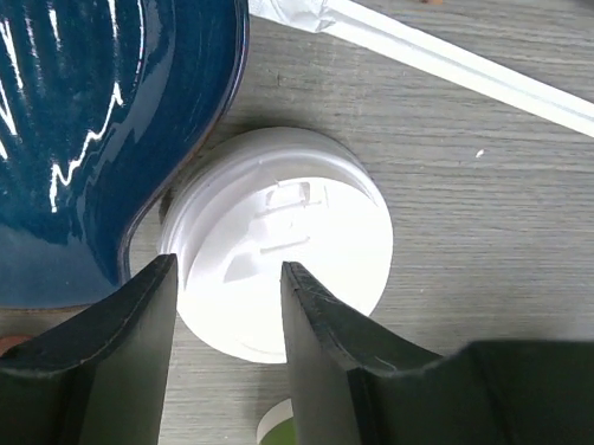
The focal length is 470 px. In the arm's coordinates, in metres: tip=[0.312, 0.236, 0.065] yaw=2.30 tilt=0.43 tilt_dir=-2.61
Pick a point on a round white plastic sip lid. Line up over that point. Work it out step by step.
Round white plastic sip lid: at (279, 194)
Spot straight below the gripper: (223, 243)
Gap right in the picture ≈ 0.018 m
Gap up in the picture ≈ 0.020 m
Picture right, in the arm's axes = (cos(yaw), sin(yaw)) = (cos(2.30), sin(2.30)) = (-0.666, 0.746)
Picture up, in the arm's axes = (-sin(yaw), cos(yaw)) = (-0.746, -0.666)
Move = gap right · picture right + gap up · picture up = 0.018 · (-0.666, 0.746) + 0.020 · (-0.746, -0.666) = (-0.027, 0.000) m
Goal = tip + move = (0.312, 0.236) + (-0.027, 0.000) = (0.285, 0.236) m
Length of the move = √((-0.027)² + 0.000²) = 0.027 m
Lined up before moving (within 0.02 m)? 0.027 ≥ 0.02, so no
